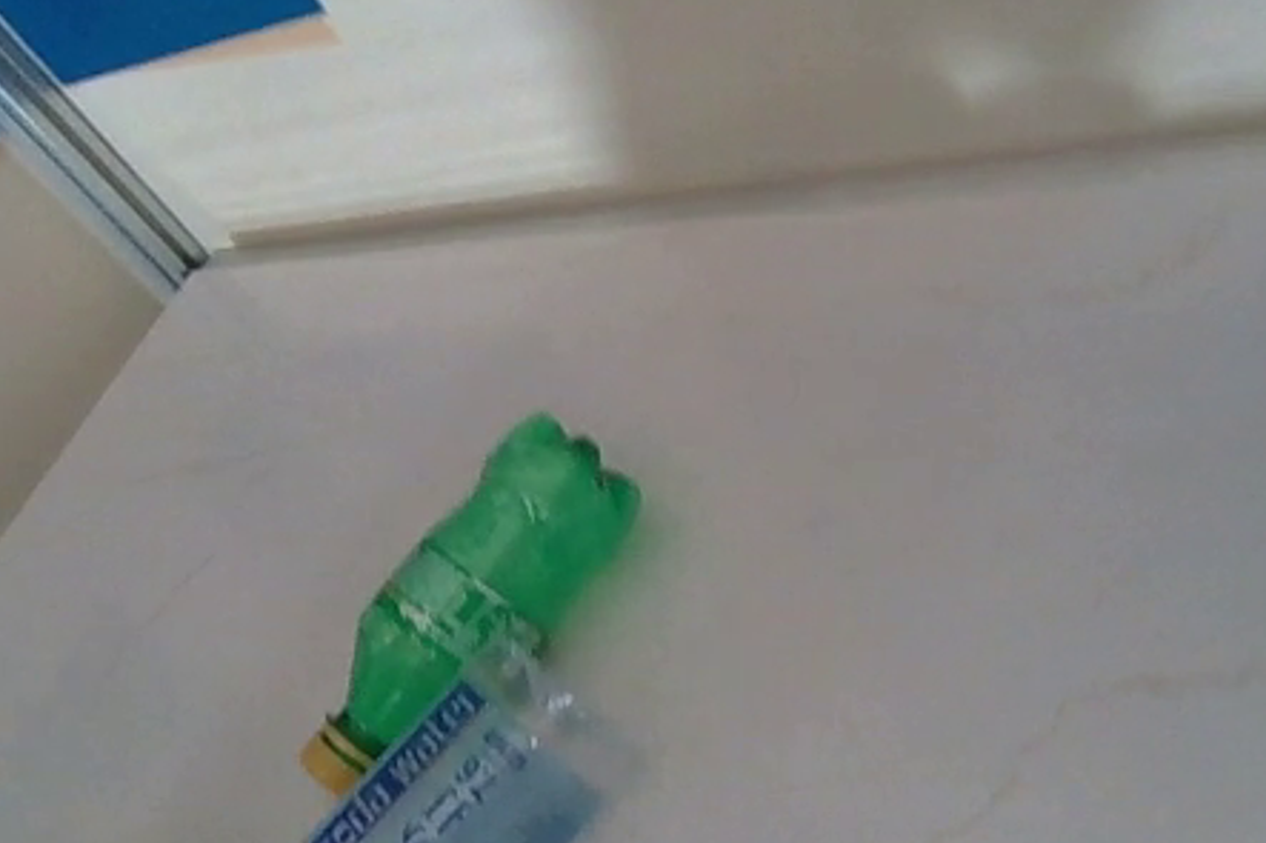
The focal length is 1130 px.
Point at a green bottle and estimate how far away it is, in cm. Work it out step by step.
Position in the image: (504, 567)
Endpoints: (326, 784), (597, 451)
Size in the image = sqrt((597 - 326)^2 + (784 - 451)^2) = 429 px
True size ≈ 15.8 cm
Depth = focal length * true size / size in the image = 1130 * 15.8 / 429 = 41.6 cm
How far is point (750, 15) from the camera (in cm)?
50.9
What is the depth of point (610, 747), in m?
0.395
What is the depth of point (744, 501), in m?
0.444
